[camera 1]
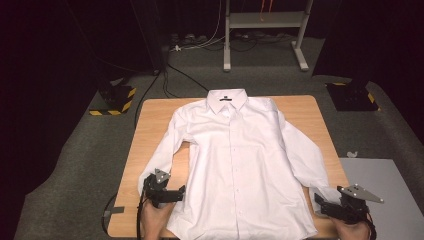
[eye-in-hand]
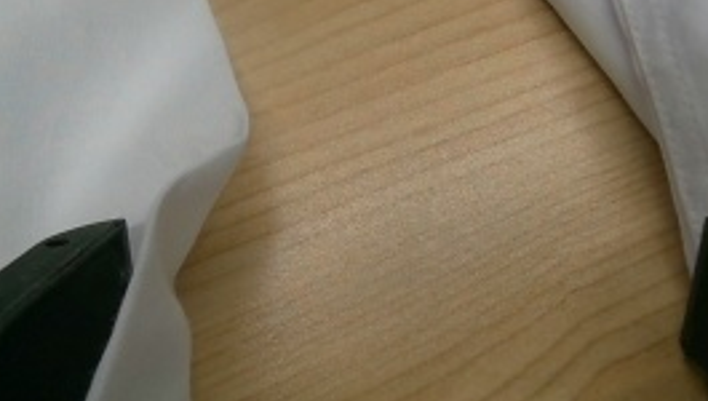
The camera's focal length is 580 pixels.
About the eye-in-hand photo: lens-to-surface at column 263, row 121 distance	116 mm
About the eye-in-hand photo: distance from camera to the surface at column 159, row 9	120 mm
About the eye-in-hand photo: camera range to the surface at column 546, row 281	101 mm
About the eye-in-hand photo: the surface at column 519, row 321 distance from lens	98 mm
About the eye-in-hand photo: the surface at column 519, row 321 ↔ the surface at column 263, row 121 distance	61 mm
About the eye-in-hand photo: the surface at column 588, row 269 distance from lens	102 mm
